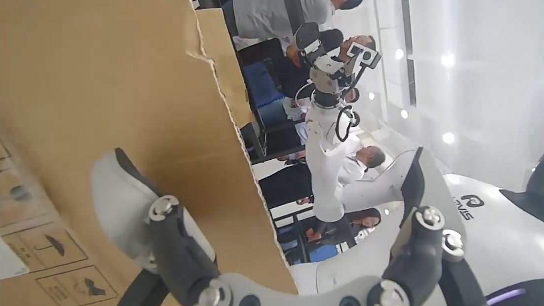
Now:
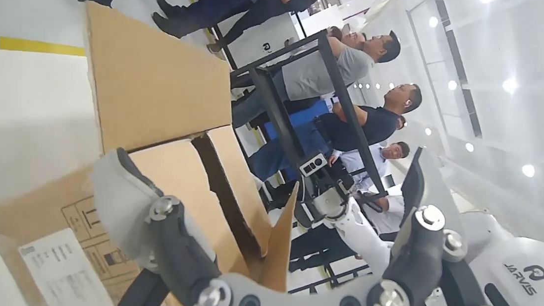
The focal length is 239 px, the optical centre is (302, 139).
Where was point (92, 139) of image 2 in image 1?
out of view
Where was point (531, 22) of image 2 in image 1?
[478, 2]
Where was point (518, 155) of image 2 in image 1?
[444, 125]
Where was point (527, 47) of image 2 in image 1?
[470, 26]
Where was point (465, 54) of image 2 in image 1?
[415, 24]
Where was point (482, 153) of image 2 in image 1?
[414, 120]
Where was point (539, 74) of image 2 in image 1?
[474, 53]
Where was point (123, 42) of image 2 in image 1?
out of view
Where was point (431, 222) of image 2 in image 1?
on the gripper
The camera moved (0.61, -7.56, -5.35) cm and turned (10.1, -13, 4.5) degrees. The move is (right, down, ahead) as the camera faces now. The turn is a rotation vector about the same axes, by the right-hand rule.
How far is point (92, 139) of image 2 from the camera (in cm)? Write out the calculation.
In image 1: out of view, so can't triangulate
Depth by eye ≈ 34.8 cm
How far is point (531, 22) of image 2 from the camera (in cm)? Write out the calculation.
In image 1: (478, 2)
Lens distortion: too large to triangulate
Depth by eye ≈ 339.8 cm
